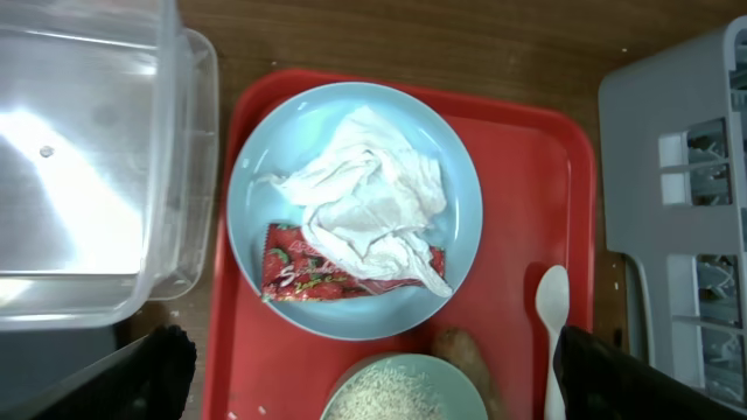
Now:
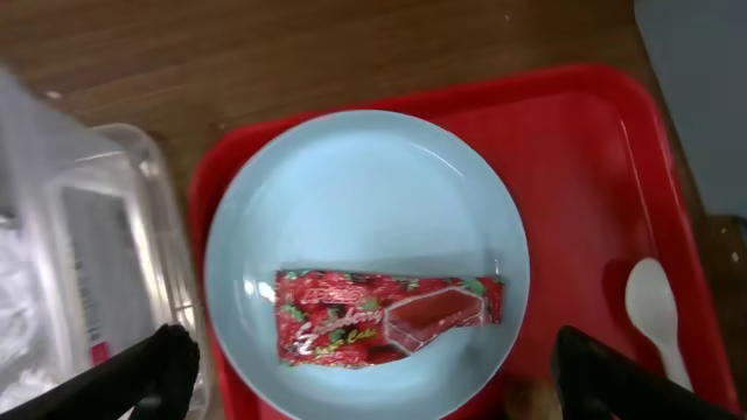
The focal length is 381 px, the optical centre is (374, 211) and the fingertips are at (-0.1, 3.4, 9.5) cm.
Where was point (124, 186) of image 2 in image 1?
[189, 81]
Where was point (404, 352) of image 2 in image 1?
[370, 293]
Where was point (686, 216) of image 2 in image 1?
[593, 246]
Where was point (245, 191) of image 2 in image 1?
[276, 124]
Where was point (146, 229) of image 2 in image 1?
[192, 124]
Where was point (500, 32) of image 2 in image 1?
[503, 70]
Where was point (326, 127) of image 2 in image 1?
[357, 92]
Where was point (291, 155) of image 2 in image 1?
[322, 105]
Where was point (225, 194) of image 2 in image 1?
[265, 118]
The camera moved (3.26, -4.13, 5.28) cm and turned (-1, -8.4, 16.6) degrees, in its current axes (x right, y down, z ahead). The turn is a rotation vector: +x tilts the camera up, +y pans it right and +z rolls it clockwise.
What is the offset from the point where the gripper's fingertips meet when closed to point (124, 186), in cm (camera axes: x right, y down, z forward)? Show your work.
Same point in image 1: (189, 81)
Lens distortion: small
Without the rotation = (189, 81) rotated by (1, 8.4, -16.6) degrees = (225, 129)
Parallax in x = 225 - 124 = 101 px
Pixels from centre = 225 - 374 = -149 px
Depth = (focal length × move right - pixels from centre × move ahead) / parallax = (381 × 3.26 - (-149) × 5.28) / 101 = (1242.06 - (-786.72)) / 101 = 2028.78 / 101 = 20.1 cm
Right of the camera ≈ -13.4 cm
Down from the camera ≈ -1.3 cm
Offset = (right, down, depth) - fingertips = (-13.4, -1.3, 20.1) - (-0.1, 3.4, 9.5) = (-13.3, -4.7, 10.6) cm
Between the fingers? no
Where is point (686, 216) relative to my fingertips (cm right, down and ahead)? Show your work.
Same point in image 1: (593, 246)
Lens distortion: small
Without the rotation = (593, 246) rotated by (1, 8.4, -16.6) degrees = (674, 163)
Parallax in y = 163 - 216 = -53 px
Pixels from centre = 163 - 211 = -48 px
Depth = (focal length × move down - pixels from centre × move ahead) / parallax = (381 × (-4.13) - (-48) × 5.28) / (-53) = (-1573.53 - (-253.44)) / (-53) = -1320.09 / (-53) = 24.9 cm
Right of the camera ≈ 20.8 cm
Down from the camera ≈ 0.4 cm
Offset = (right, down, depth) - fingertips = (20.8, 0.4, 24.9) - (-0.1, 3.4, 9.5) = (20.9, -3.0, 15.4) cm
Between the fingers? no
